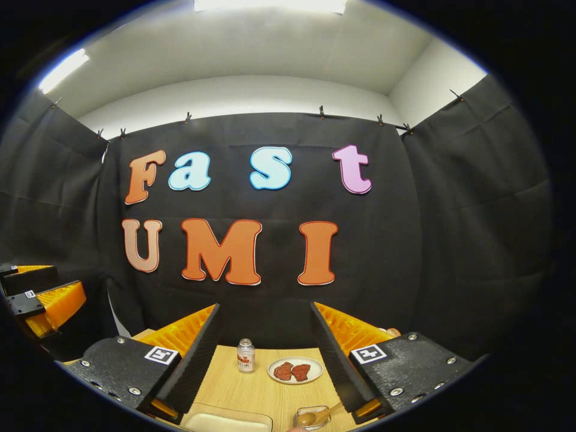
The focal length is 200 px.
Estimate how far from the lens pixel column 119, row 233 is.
67.0 centimetres
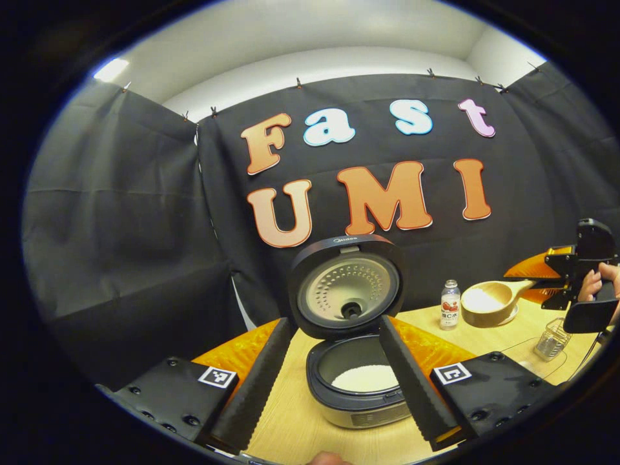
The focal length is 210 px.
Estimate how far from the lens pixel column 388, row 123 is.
72.5 centimetres
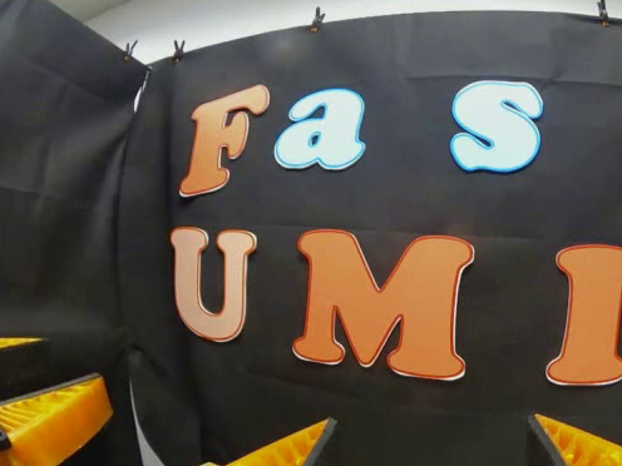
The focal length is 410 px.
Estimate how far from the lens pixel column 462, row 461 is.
62.6 centimetres
